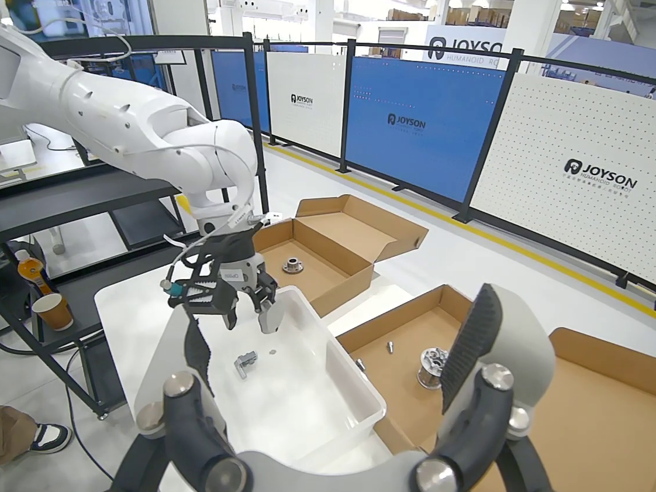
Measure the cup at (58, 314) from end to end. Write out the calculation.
Actual size: about 11.1 cm
Edge pixels: (41, 297), (70, 326)
Size in pixels = sqrt((70 - 41)^2 + (326 - 297)^2) = 41 px
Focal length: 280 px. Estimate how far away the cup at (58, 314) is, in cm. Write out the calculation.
Depth = focal length * actual size / size in pixels = 280 * 11.1 / 41 = 75.8 cm
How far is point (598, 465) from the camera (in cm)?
31.0
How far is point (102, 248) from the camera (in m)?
1.537
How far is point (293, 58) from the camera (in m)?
2.672
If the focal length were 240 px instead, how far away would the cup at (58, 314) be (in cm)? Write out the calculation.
Depth = focal length * actual size / size in pixels = 240 * 11.1 / 41 = 65.0 cm
